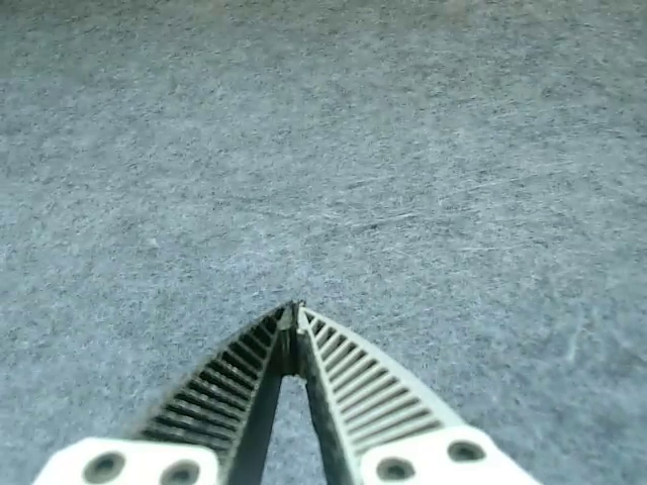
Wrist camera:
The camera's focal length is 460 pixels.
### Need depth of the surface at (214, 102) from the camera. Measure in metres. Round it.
roughly 0.28 m

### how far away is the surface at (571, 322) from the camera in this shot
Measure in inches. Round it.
roughly 7 in

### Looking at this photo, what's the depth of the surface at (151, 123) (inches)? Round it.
roughly 11 in

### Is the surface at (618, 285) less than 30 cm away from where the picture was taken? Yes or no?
yes

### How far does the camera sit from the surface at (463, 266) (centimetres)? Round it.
roughly 19 cm

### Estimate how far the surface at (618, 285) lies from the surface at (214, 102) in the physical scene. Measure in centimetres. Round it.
roughly 23 cm

